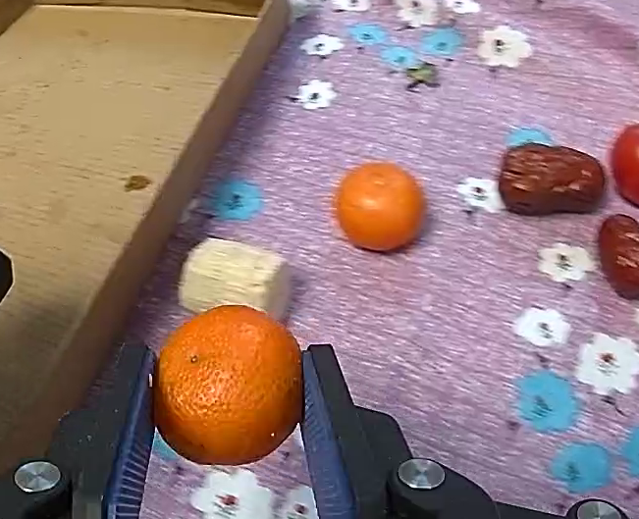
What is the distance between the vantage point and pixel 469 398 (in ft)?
0.618

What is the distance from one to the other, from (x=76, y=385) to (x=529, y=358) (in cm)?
15.1

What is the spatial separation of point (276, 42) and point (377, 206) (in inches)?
5.50

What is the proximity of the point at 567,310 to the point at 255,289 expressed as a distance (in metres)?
0.109

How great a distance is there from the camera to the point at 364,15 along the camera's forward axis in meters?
0.322

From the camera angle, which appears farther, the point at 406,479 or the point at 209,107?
the point at 209,107

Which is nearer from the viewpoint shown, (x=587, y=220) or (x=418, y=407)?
(x=418, y=407)

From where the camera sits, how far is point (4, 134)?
280 millimetres

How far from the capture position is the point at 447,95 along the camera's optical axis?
27.4 centimetres

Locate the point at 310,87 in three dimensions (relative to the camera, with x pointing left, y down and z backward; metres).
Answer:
(0.003, -0.084, -0.289)

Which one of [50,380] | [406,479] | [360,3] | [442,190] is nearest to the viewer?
[406,479]

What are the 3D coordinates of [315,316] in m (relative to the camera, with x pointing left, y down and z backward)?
(0.001, 0.020, -0.213)

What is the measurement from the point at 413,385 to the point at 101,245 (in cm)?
13.5

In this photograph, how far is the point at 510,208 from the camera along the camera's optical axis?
227 mm

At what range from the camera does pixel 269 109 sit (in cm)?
28.2

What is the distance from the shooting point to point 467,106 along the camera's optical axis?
268mm

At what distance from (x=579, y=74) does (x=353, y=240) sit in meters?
0.143

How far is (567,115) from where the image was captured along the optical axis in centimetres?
25.9

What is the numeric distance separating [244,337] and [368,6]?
0.268 meters

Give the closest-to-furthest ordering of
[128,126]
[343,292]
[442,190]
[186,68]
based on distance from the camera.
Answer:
[343,292]
[442,190]
[128,126]
[186,68]

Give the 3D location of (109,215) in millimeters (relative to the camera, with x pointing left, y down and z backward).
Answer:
(89, -18, -245)

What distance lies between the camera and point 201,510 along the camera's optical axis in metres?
0.173

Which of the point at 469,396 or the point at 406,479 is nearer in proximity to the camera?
the point at 406,479
